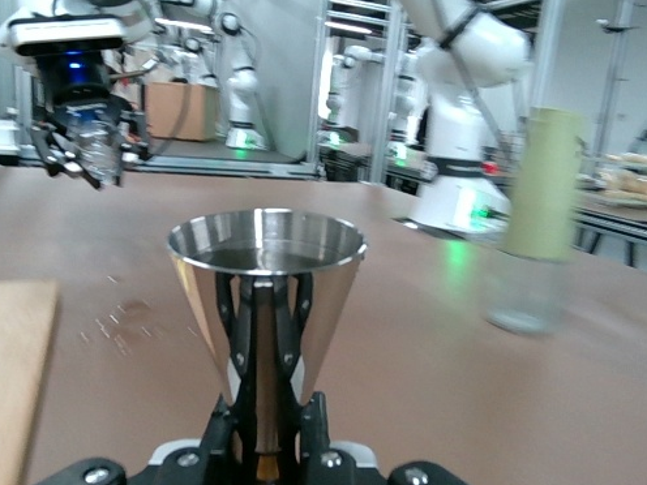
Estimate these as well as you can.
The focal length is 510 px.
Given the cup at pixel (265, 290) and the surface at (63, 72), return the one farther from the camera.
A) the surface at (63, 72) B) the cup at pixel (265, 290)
A
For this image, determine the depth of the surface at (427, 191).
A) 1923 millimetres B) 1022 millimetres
B
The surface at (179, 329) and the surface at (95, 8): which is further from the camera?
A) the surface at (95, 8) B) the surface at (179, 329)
A
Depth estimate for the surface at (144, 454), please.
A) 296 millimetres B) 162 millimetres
A
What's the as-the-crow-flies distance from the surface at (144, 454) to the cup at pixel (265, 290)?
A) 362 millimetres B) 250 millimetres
B
